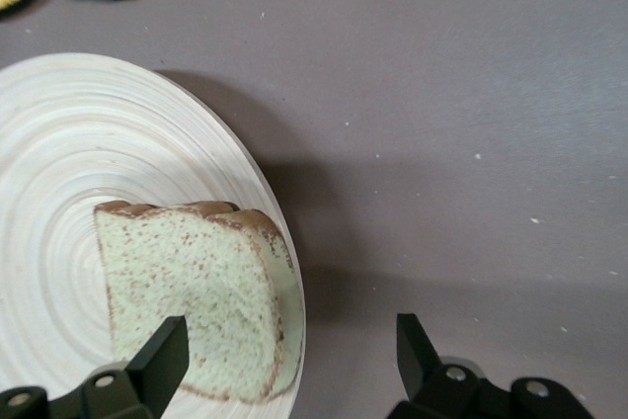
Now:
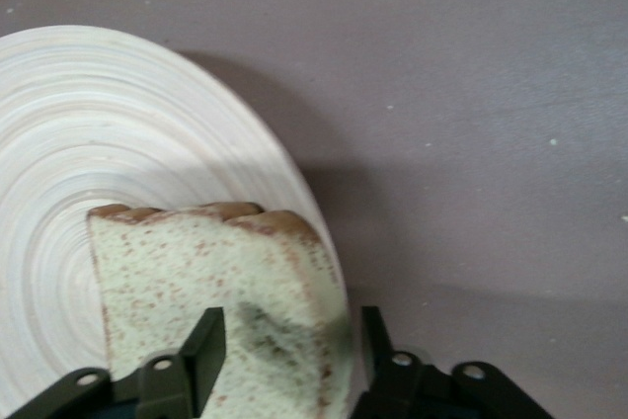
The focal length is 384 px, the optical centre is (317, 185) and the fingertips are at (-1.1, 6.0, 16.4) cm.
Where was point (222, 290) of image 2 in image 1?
[203, 272]
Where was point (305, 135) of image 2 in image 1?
[278, 145]
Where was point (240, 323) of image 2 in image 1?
[216, 299]
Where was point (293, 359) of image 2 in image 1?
[256, 327]
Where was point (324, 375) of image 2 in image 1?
[278, 339]
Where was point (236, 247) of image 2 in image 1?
[213, 238]
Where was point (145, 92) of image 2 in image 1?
[142, 109]
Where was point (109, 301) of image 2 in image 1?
[112, 282]
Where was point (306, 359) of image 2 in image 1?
[265, 327]
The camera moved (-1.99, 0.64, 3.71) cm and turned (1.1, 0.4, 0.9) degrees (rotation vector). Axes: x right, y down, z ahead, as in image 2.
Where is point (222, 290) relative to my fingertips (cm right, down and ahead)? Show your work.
Match in image 1: (203, 272)
Lens distortion: small
Corrected for the turn = (203, 272) rotated by (-1.1, -0.4, -0.9) degrees = (201, 282)
Parallax in x = 201 − 222 = -21 px
Pixels from centre = 201 − 317 = -116 px
Depth = (focal length × move right − pixels from centre × move ahead) ÷ parallax = (384 × (-1.99) − (-116) × 3.71) ÷ (-21) = (-764.16 − (-430.36)) ÷ (-21) = -333.8 ÷ (-21) = 15.9 cm
Right of the camera = (x − centre x) × depth ÷ focal length = (222 − 317) × 15.9 ÷ 384 = -3.9 cm
Down from the camera = (y − centre y) × depth ÷ focal length = (290 − 185) × 15.9 ÷ 384 = 4.3 cm
Offset = (right, down, depth) − fingertips = (-3.9, 4.3, 15.9) − (-1.1, 6.0, 16.4) = (-2.8, -1.7, -0.5) cm
Between the fingers? maybe
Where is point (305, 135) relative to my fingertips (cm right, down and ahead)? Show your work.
Match in image 1: (278, 145)
Lens distortion: small
Corrected for the turn = (278, 145) rotated by (-1.1, -0.4, -0.9) degrees = (275, 153)
Parallax in x = 275 − 305 = -30 px
Pixels from centre = 275 − 317 = -42 px
Depth = (focal length × move right − pixels from centre × move ahead) ÷ parallax = (384 × (-1.99) − (-42) × 3.71) ÷ (-30) = (-764.16 − (-155.82)) ÷ (-30) = -608.34 ÷ (-30) = 20.3 cm
Right of the camera = (x − centre x) × depth ÷ focal length = (305 − 317) × 20.3 ÷ 384 = -0.6 cm
Down from the camera = (y − centre y) × depth ÷ focal length = (135 − 185) × 20.3 ÷ 384 = -2.6 cm
Offset = (right, down, depth) − fingertips = (-0.6, -2.6, 20.3) − (-1.1, 6.0, 16.4) = (0.5, -8.6, 3.9) cm
Between the fingers? no
